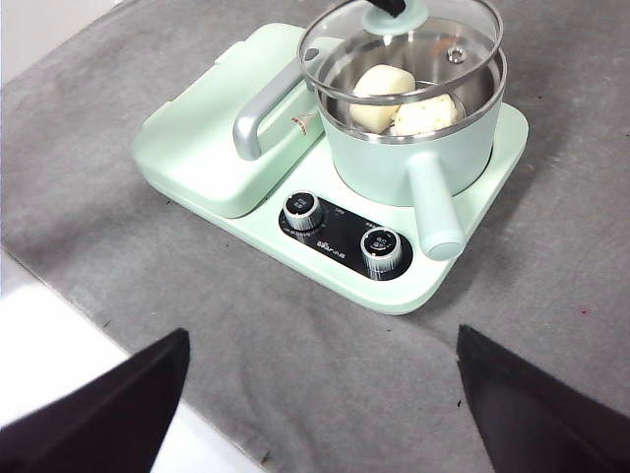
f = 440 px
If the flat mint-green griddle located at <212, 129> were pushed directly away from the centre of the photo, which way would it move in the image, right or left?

left

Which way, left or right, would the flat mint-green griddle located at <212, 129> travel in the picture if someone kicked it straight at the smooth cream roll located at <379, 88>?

right

